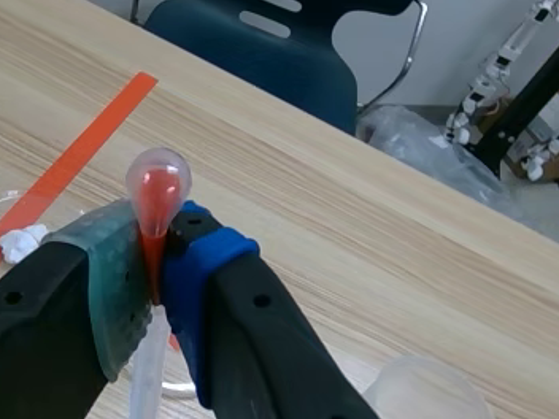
Compute the norm of the vector from the surface at (x=486, y=146) to the surface at (x=437, y=134).
Answer:
258 mm
Tell me: the surface at (x=188, y=86) or the surface at (x=340, y=299), which is nearer the camera?
Answer:
the surface at (x=340, y=299)
Need depth of the surface at (x=437, y=134) from the camera.
Answer:
1817 mm
Where along the depth axis is the surface at (x=435, y=270), counting from the camera?
Answer:
557 mm
How far into the scene is the surface at (x=75, y=269), counting from the camera?
Answer:
93 mm
The surface at (x=486, y=146) vs the surface at (x=340, y=75): is the first one farther from the camera? Return a boolean.
Answer:
true
Based on this photo, what's the distance between the surface at (x=435, y=270) and the surface at (x=188, y=86)?
Answer:
282 mm
